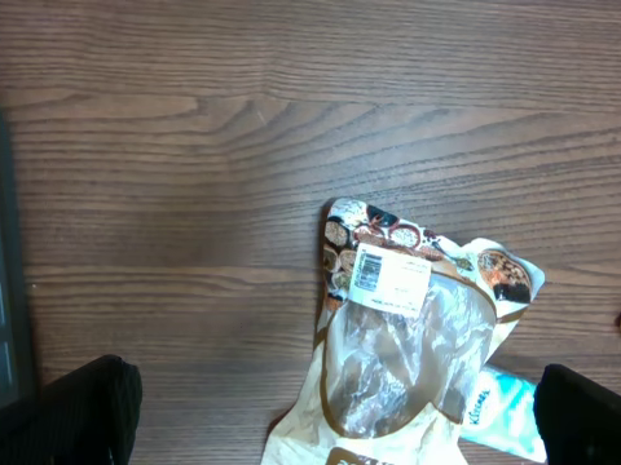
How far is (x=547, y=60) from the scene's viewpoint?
0.314m

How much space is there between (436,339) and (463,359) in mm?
22

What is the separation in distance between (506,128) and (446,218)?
84mm

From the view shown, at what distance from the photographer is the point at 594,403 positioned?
7.3 centimetres

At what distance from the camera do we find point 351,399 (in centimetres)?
28.6

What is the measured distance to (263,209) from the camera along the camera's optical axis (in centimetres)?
31.0

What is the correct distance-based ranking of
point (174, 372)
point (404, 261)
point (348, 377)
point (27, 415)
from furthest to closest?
point (174, 372) > point (348, 377) > point (404, 261) > point (27, 415)

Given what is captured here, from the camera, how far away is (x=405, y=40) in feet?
1.016

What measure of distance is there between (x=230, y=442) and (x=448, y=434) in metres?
0.159

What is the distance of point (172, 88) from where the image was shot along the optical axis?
0.304m

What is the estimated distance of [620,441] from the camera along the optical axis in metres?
0.067

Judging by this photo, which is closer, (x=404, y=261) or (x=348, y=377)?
(x=404, y=261)

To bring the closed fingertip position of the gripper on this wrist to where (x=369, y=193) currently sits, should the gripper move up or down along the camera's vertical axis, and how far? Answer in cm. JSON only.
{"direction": "up", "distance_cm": 6.3}

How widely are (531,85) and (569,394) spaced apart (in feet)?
0.986

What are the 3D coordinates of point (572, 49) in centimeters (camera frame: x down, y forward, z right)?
(-14.3, 31.5, 20.5)

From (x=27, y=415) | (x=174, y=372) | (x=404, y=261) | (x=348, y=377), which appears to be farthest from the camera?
(x=174, y=372)

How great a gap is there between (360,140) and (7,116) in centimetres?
24.7

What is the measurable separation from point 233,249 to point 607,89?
317 mm

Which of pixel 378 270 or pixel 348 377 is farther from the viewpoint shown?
pixel 348 377

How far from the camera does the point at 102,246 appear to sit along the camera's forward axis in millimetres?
307

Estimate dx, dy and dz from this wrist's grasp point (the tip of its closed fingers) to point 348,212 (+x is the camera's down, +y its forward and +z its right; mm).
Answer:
(-47, 180, 21)

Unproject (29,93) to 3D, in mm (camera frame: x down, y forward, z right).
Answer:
(-96, 301, -194)

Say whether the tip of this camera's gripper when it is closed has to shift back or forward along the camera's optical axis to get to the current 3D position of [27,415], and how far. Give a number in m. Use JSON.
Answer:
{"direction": "back", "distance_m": 0.027}

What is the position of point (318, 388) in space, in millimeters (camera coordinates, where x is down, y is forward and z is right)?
(115, 309, 7)

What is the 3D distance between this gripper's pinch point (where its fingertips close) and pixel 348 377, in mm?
207

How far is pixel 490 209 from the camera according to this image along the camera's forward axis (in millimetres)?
317

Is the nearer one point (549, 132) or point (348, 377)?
point (348, 377)
